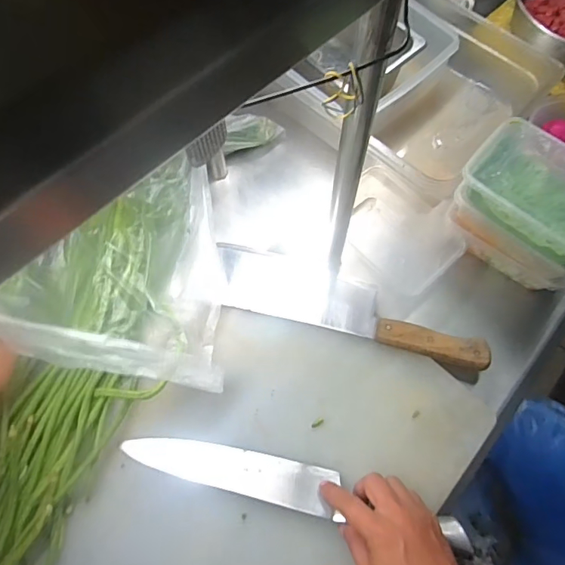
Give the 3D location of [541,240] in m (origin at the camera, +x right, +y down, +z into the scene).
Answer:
(0.288, -0.047, 0.505)

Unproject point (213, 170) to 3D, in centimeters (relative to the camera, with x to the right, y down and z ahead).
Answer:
(-9.8, -16.1, 67.7)

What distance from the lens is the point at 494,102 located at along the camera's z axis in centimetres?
74.0

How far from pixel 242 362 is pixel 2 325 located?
9.78 inches

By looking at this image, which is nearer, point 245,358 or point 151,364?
point 151,364

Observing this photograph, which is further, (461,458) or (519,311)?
(519,311)

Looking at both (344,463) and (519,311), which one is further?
(519,311)

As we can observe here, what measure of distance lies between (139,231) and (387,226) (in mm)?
333

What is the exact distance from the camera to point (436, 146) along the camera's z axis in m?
0.712

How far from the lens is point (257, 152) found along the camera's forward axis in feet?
2.339

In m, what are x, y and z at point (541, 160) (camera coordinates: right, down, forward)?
(0.312, -0.147, 0.543)

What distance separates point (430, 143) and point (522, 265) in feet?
0.820

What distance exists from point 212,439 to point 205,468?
1.34 inches

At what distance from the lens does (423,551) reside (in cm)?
43.7

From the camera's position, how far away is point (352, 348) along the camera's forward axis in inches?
22.62

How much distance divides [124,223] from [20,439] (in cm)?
25.9

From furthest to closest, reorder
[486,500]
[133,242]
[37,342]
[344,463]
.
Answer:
[486,500] → [133,242] → [344,463] → [37,342]

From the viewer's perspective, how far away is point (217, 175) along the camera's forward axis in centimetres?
68.8

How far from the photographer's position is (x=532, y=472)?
102.4 cm

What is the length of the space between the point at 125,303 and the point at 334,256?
257 mm

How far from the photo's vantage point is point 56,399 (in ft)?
1.785

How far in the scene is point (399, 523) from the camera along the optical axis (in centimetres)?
44.9

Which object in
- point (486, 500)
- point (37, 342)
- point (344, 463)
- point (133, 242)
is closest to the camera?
point (37, 342)
